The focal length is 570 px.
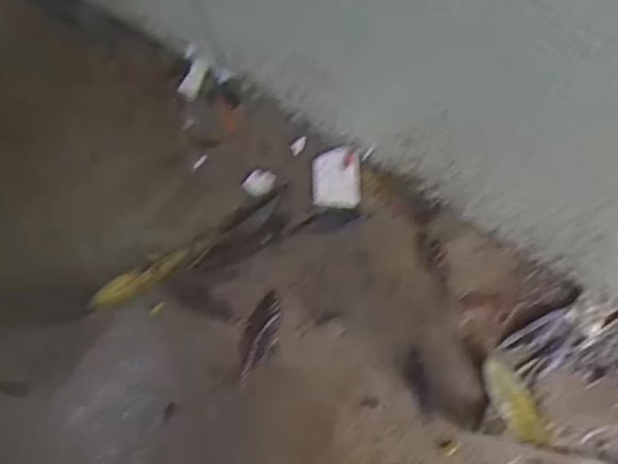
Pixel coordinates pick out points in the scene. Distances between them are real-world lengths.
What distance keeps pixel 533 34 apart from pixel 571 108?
0.305 ft

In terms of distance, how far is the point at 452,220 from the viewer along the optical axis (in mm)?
719

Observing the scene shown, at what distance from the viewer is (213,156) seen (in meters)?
0.759

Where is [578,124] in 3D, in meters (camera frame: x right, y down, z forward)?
(0.299, -0.119, 0.631)

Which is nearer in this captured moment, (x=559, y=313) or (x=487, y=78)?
(x=487, y=78)

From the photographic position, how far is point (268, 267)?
0.735 meters

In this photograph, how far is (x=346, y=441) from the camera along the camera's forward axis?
2.271ft

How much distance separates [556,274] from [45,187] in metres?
0.644

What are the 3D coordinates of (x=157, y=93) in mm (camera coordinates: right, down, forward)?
(-220, -200, 824)

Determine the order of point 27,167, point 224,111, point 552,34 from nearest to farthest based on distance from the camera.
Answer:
point 552,34 → point 27,167 → point 224,111

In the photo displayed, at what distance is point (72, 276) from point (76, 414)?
17.6 cm

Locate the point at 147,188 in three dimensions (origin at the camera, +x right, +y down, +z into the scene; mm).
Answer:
(-221, -59, 780)

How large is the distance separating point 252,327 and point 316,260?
0.388 ft

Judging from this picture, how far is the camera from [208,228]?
0.747m

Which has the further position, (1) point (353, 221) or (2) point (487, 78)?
(1) point (353, 221)

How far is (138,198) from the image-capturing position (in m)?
0.772

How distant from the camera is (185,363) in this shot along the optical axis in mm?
729

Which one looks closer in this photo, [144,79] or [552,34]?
[552,34]

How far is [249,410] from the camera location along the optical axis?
69.1 centimetres

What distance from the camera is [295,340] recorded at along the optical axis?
0.713m

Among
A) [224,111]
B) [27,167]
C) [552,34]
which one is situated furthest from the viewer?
[224,111]

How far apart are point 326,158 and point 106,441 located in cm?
47.4

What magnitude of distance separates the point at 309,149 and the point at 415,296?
0.234 m
